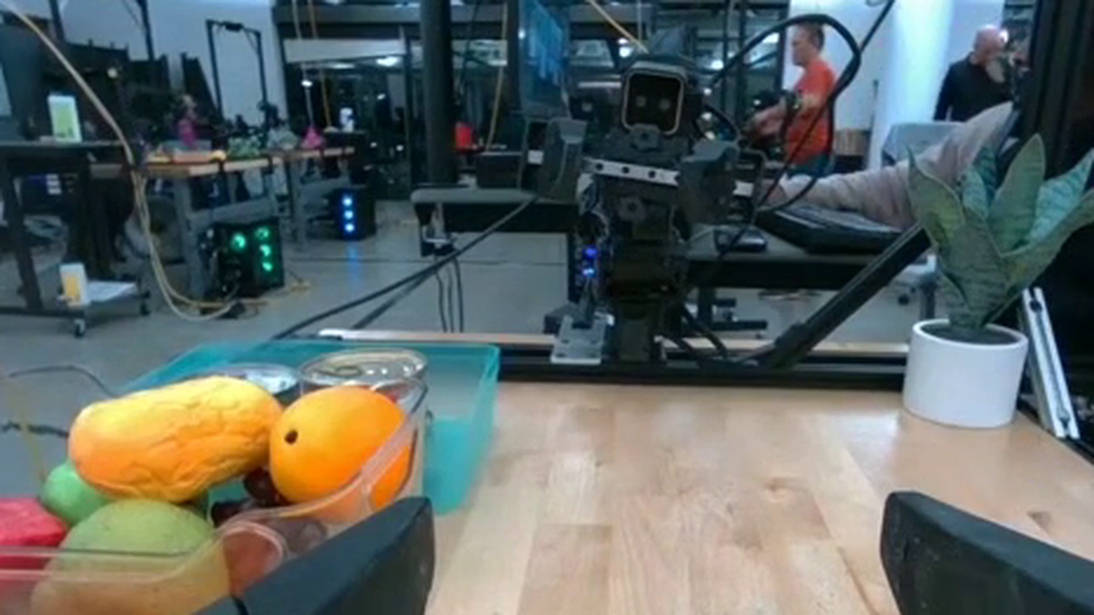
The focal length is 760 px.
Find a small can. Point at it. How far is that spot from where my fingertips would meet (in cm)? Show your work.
Where the fingertips would meet: at (658, 522), depth ≈ 11.0 cm
Small can: at (386, 369), depth ≈ 52.7 cm
Ahead = object depth - fingertip depth = 52.7 - 11.0 = 41.7 cm
Right of the fingertips ≈ -15.0 cm
Down from the fingertips ≈ -3.3 cm
Total distance = √(ahead² + right² + down²) = √(41.7² + (-15.0)² + (-3.3)²) = 44.4 cm
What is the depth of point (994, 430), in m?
0.644
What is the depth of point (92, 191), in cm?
384.0
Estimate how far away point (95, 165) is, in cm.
365.5
